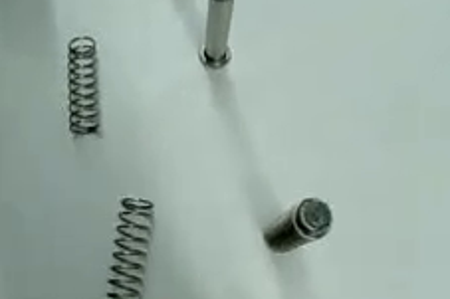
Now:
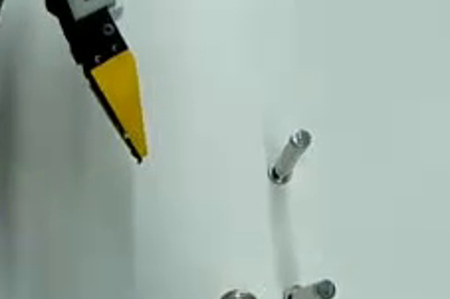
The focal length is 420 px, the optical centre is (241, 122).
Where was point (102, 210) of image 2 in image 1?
[5, 24]
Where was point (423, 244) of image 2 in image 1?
out of view
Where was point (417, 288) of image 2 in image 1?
[355, 28]
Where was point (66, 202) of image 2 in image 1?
out of view
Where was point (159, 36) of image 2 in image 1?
out of view
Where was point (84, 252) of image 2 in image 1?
out of view
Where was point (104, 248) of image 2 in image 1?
[10, 55]
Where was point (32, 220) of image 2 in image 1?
out of view
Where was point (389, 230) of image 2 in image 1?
out of view
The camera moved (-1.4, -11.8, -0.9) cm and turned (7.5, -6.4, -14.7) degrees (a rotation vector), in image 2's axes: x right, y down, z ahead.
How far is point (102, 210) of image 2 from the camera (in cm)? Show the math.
Match in image 1: (5, 24)
Lens distortion: too large to triangulate
Estimated depth ≈ 25.4 cm
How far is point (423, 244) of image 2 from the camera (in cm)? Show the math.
Match in image 1: out of view, so can't triangulate
Estimated depth ≈ 27.1 cm
